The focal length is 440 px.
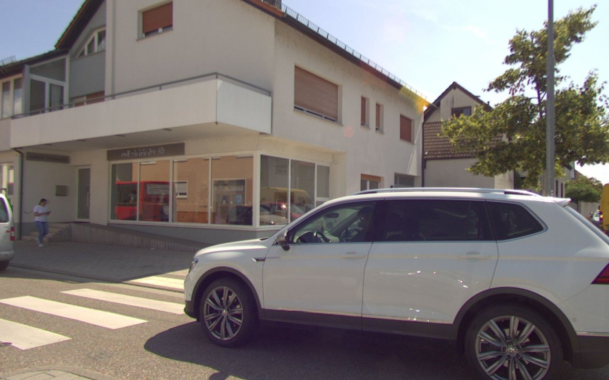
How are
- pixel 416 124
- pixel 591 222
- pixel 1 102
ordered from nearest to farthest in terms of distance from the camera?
pixel 591 222 → pixel 1 102 → pixel 416 124

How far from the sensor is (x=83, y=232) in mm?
16387

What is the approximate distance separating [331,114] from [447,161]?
9.50 m

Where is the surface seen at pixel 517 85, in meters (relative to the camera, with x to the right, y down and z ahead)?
(4.37, -2.09, 8.94)

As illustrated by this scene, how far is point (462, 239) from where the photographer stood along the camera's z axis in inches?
146

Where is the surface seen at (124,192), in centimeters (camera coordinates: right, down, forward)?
(-868, 13, 2135)

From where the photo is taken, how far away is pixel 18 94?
60.7 feet

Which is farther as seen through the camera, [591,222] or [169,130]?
[169,130]

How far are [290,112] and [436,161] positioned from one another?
12164mm

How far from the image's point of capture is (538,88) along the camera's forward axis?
8.87m

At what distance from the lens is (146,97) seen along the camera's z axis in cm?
1264

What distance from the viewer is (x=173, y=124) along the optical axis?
1191 cm

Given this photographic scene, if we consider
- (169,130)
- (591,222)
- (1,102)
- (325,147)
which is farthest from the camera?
(1,102)

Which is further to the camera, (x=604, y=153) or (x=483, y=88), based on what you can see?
(x=483, y=88)

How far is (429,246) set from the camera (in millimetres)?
3789

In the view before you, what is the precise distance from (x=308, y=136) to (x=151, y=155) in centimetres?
582

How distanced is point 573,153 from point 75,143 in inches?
595

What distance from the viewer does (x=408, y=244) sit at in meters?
3.88

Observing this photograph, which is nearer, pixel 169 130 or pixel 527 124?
pixel 527 124

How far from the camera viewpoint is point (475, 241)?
12.1 ft

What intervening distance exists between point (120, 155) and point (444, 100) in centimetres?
2340

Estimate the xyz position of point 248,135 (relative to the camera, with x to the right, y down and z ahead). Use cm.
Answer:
(-169, -161, 1341)

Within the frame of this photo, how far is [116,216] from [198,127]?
7.70 metres
